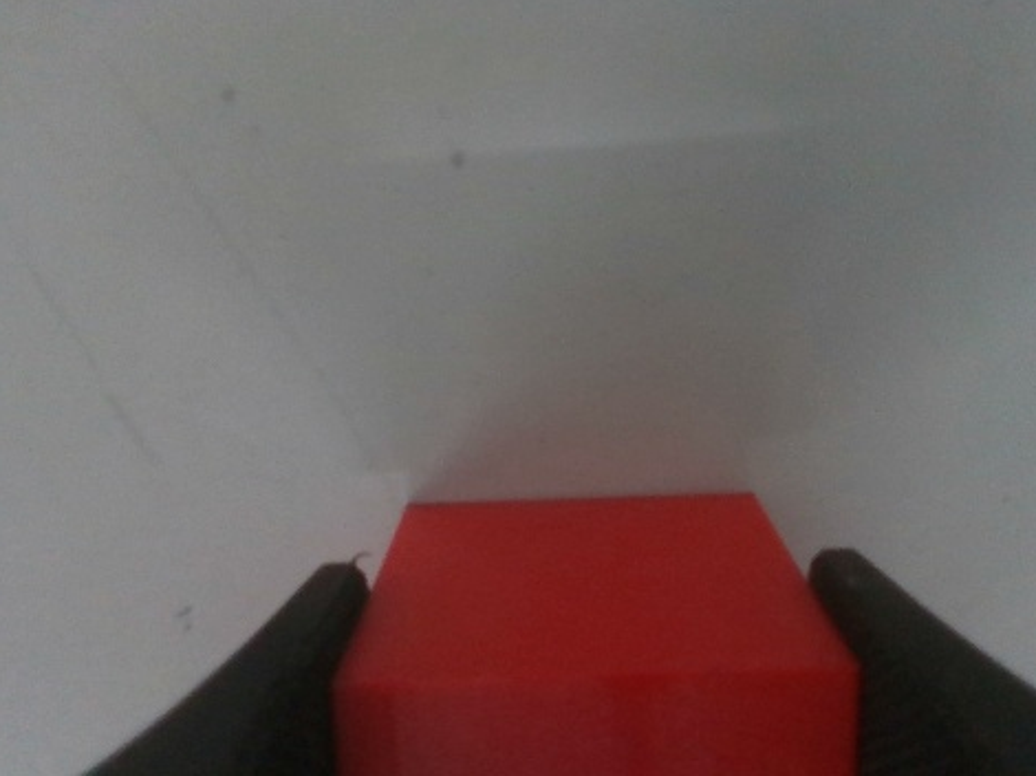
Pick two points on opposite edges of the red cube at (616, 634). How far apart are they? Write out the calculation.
True size ~ 5.1 cm
Opposite edges: (355, 634), (838, 634)
Size in pixels = 838 - 355 = 483 px
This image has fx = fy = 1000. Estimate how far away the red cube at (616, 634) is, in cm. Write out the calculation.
Distance from the camera = focal length * true size / size in pixels = 1000 * 5.1 / 483 = 10.6 cm
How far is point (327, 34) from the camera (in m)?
0.130
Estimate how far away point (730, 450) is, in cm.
14.4
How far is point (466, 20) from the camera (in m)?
0.131
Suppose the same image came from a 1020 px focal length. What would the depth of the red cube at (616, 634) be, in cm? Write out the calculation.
Distance from the camera = focal length * true size / size in pixels = 1020 * 5.1 / 483 = 10.8 cm
